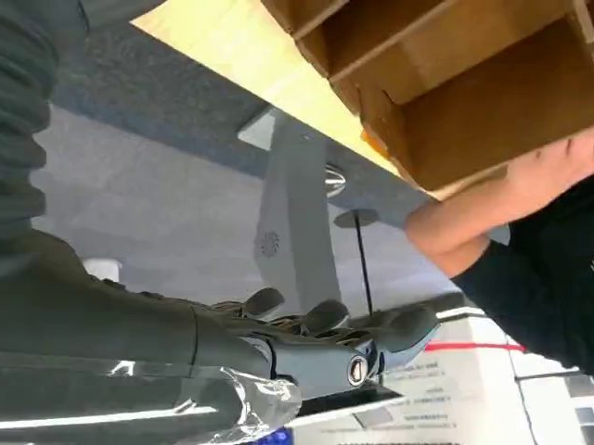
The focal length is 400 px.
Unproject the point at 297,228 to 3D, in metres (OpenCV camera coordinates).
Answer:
(0.003, 0.020, 1.306)

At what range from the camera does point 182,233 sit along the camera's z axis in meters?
2.452

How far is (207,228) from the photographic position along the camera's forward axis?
2434 millimetres

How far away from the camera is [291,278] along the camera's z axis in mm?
1231

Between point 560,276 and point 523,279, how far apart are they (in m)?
0.081

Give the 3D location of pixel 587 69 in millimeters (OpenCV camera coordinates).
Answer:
(135, -71, 179)

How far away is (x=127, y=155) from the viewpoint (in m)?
1.688

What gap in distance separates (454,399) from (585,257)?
4347 millimetres

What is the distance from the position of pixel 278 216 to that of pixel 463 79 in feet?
3.710

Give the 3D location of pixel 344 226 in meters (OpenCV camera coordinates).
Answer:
(0.312, 0.027, 2.599)

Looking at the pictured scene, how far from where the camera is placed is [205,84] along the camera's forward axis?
4.470 feet

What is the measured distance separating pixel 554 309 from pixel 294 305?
71.0cm

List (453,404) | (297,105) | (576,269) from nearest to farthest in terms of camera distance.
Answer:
(297,105)
(576,269)
(453,404)

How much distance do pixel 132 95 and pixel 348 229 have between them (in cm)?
162.3

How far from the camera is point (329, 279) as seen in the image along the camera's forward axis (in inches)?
52.01

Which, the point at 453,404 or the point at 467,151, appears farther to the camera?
the point at 453,404

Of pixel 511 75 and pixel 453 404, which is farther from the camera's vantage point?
pixel 453 404

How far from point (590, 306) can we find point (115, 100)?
145.1 centimetres

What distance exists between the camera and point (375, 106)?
220 mm

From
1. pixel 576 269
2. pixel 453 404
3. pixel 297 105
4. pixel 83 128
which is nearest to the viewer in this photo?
pixel 297 105

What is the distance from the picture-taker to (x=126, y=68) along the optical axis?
126.8 cm

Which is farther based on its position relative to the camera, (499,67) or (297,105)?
(297,105)

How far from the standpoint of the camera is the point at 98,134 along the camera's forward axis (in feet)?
5.082
